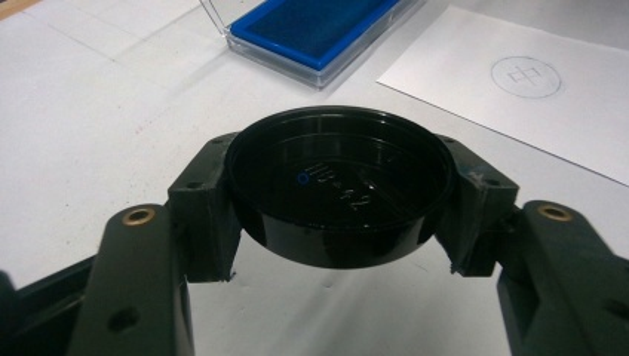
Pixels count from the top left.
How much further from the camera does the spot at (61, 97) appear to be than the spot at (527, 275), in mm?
163 mm
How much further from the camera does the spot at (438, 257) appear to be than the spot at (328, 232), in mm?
77 mm
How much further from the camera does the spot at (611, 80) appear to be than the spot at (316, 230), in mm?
127 mm
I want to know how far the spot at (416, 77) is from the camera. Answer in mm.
206 mm
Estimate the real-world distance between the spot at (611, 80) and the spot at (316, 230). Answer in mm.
228 mm
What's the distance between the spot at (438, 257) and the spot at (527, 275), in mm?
80 mm
